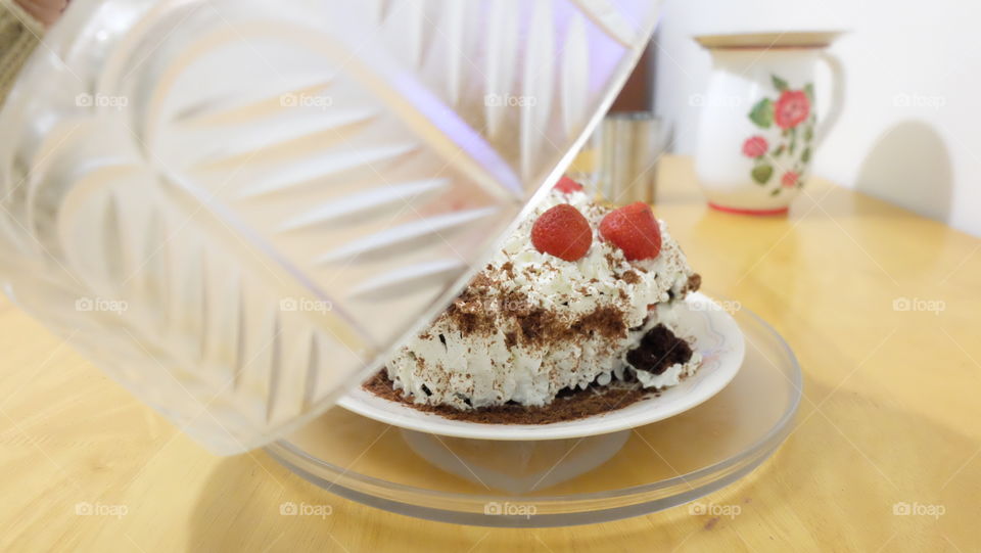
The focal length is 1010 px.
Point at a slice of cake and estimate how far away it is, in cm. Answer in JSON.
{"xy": [557, 311], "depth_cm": 54.5}
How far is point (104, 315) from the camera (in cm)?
35.7
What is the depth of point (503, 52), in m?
0.341
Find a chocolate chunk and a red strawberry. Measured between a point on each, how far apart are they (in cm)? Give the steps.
Chocolate chunk: at (659, 351), depth ~ 56.8 cm
Red strawberry: at (633, 231), depth ~ 58.4 cm
Difference across the image ~ 6.9 cm
Depth difference = 58.4 - 56.8 = 1.6 cm
Straight-line distance = sqrt(difference across the image**2 + depth difference**2) = sqrt(6.9**2 + 1.6**2) = 7.1 cm
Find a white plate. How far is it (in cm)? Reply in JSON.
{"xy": [639, 413], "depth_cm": 49.7}
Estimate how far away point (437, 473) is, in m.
0.487
